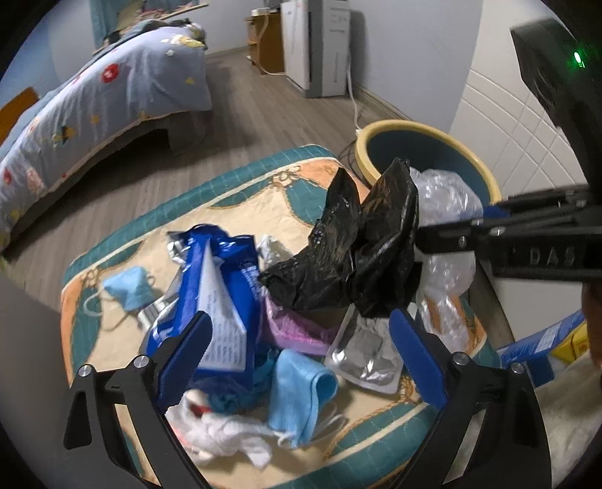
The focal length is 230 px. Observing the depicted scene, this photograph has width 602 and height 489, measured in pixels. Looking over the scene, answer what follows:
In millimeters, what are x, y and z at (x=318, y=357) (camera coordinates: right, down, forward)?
(13, 88, 173)

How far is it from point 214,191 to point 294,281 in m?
0.195

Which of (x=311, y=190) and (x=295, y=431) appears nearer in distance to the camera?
(x=295, y=431)

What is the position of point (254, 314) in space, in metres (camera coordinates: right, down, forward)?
(-0.037, 0.051, 0.172)

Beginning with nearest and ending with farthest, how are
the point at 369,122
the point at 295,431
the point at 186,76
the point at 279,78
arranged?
the point at 295,431 → the point at 186,76 → the point at 369,122 → the point at 279,78

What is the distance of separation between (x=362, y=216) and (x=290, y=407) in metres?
0.152

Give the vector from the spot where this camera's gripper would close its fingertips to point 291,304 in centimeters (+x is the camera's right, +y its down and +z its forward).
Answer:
(-0.7, 0.7, 3.8)

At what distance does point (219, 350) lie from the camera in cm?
12.9

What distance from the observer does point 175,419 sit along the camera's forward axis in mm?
125

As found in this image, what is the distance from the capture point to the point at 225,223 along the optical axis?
0.906ft

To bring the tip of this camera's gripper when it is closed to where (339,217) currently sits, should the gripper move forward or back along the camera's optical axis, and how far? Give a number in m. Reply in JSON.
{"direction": "forward", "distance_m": 0.021}

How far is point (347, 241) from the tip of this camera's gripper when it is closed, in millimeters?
48

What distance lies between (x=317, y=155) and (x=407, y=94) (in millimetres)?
717

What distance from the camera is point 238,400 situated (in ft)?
0.511

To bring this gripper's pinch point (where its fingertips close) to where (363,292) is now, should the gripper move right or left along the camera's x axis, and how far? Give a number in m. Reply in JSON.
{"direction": "right", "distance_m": 0.034}

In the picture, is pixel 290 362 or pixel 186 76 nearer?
pixel 290 362

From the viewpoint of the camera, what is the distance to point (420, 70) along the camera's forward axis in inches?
22.39

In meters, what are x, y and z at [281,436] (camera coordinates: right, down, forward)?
(-0.016, 0.152, 0.141)

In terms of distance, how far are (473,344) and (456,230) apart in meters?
0.168

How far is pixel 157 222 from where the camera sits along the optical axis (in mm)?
273

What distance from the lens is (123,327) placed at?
0.679ft

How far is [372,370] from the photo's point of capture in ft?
0.529

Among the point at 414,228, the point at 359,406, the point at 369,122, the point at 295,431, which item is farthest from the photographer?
the point at 369,122

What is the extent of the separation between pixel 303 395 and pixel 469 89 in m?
0.648

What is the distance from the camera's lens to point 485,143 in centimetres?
36.5

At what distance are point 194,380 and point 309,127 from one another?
91.0 cm

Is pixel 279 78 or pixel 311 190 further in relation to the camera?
pixel 279 78
